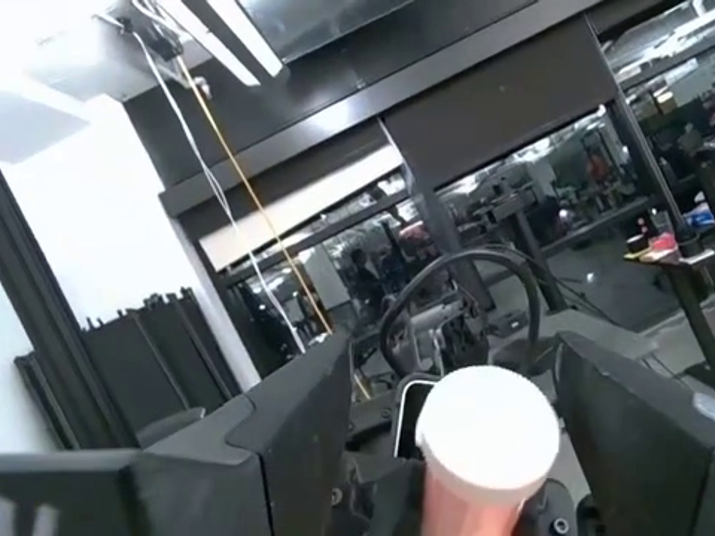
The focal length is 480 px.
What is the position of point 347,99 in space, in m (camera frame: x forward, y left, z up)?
(3.334, 0.057, 1.160)

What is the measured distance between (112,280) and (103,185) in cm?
65.7

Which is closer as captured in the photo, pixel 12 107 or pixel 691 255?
pixel 691 255

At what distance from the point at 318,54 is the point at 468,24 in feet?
3.423

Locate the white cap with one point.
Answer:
(489, 420)

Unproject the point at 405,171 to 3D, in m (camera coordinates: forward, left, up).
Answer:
(3.445, -0.355, 0.689)

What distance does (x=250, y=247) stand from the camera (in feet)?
12.036

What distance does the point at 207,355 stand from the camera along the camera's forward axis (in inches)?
127.42

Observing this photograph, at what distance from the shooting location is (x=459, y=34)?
10.501 feet

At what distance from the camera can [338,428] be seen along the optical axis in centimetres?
9.2

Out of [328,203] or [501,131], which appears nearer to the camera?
[501,131]

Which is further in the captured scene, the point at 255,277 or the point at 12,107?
the point at 255,277

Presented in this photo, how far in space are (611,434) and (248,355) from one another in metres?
3.654

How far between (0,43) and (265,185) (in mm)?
1567

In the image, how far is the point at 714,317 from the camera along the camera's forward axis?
2.855 metres

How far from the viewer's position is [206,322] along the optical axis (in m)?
3.432

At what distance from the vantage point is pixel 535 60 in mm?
3177

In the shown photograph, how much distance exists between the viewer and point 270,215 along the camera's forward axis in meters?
3.598
